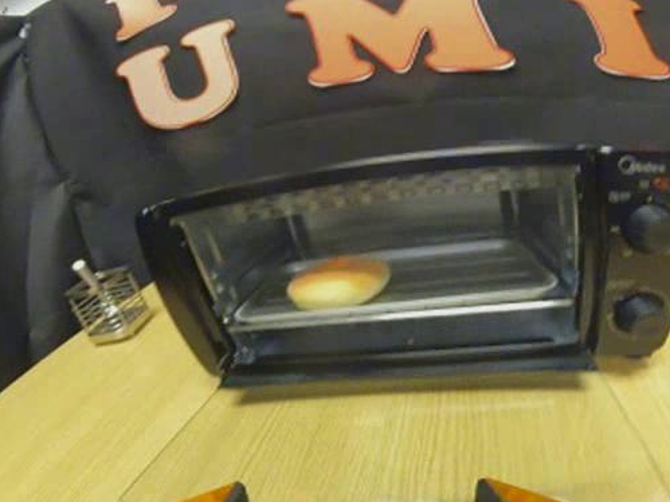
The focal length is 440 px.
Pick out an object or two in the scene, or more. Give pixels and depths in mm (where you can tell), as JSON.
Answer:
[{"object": "round golden-brown bun", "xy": [337, 281], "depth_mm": 362}, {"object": "black toaster oven", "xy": [416, 255]}, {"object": "wire holder", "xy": [108, 304]}]

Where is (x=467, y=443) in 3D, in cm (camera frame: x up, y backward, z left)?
(-14.0, -24.9, -8.7)

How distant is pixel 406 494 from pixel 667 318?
221 mm

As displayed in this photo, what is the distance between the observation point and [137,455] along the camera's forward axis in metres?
0.309

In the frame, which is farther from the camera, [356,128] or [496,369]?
[356,128]

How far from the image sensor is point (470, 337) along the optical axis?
313 mm

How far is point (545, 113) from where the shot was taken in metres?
0.659

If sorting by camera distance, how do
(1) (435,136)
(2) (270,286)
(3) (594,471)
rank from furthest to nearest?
(1) (435,136), (2) (270,286), (3) (594,471)

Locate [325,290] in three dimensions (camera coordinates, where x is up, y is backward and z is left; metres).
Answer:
(-0.037, -0.359, 0.008)

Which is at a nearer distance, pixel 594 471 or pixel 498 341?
pixel 594 471

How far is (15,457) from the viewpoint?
32.8 cm

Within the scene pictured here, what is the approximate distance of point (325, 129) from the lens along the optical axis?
78.6cm

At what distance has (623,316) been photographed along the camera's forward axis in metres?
0.241

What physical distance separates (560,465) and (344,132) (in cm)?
70.3

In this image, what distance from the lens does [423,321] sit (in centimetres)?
32.5

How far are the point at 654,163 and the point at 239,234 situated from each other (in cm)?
34.8

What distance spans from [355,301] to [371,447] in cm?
13.5

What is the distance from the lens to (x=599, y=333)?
256 millimetres
